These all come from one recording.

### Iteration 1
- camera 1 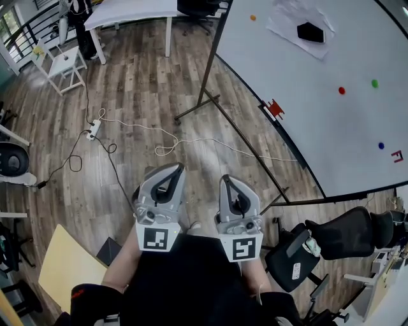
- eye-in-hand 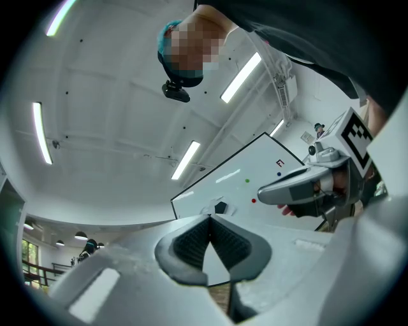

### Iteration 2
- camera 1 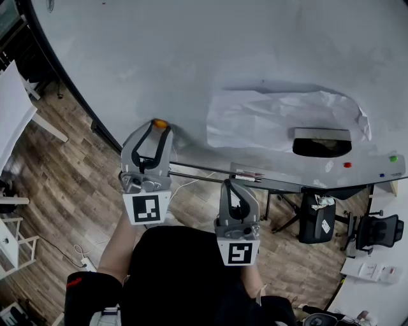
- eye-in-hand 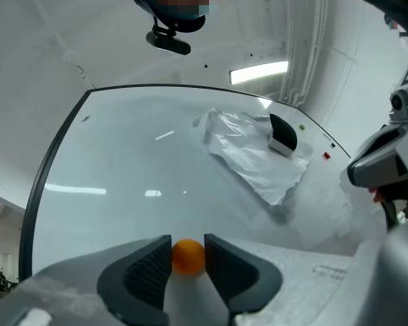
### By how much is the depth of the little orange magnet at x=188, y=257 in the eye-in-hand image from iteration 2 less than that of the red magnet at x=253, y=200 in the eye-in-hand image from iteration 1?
0.54 metres

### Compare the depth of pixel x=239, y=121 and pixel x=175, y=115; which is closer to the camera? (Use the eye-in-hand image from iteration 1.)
Pixel x=175, y=115

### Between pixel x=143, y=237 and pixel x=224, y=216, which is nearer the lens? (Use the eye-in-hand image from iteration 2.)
Pixel x=143, y=237

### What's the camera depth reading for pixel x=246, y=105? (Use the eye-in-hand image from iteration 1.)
2.45 metres

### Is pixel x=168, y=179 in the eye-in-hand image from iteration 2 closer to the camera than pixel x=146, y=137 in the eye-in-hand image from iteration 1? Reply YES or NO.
YES

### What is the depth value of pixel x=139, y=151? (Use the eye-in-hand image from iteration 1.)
2.45 metres

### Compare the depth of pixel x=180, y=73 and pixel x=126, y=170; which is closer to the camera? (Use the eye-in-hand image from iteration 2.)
Pixel x=126, y=170

